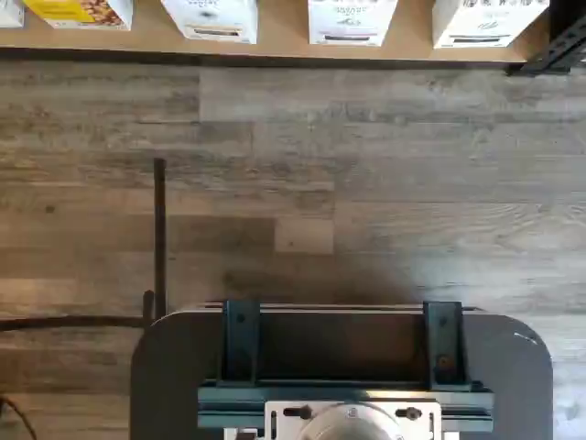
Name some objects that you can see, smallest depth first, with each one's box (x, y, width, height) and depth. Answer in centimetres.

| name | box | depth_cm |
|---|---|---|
| white box | [432, 0, 117, 48] | 80.7 |
| white box | [309, 0, 89, 46] | 81.4 |
| wooden shelf | [0, 0, 548, 62] | 92.6 |

